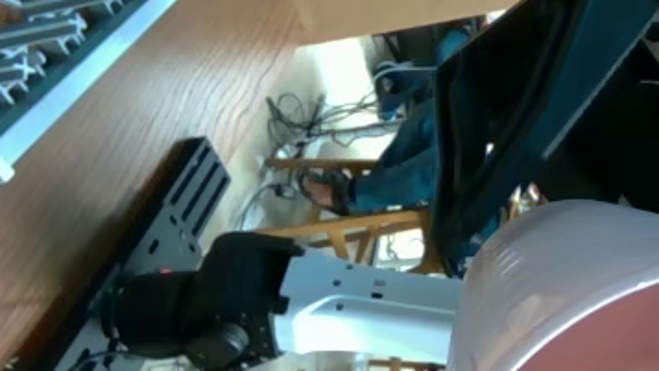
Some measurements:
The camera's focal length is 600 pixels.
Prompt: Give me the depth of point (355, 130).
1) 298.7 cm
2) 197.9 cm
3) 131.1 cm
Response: 1)

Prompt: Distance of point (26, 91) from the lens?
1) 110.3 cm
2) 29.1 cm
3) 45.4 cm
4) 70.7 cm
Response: 3)

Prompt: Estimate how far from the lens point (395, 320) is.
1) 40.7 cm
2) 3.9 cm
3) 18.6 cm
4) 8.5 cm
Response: 1)

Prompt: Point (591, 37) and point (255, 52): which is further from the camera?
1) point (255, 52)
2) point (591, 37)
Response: 1)

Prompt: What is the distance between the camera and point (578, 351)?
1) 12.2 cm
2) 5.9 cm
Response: 1)

